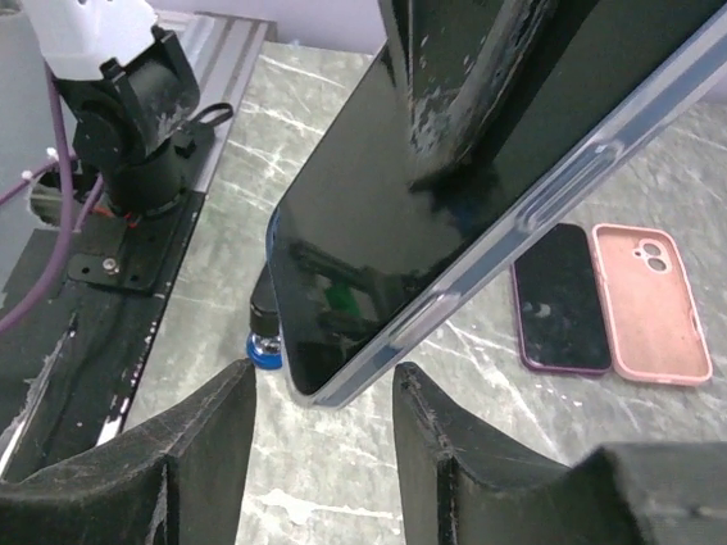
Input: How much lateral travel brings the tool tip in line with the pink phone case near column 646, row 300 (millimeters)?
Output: 259mm to the right
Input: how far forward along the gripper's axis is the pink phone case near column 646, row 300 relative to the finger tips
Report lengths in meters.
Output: 0.224m
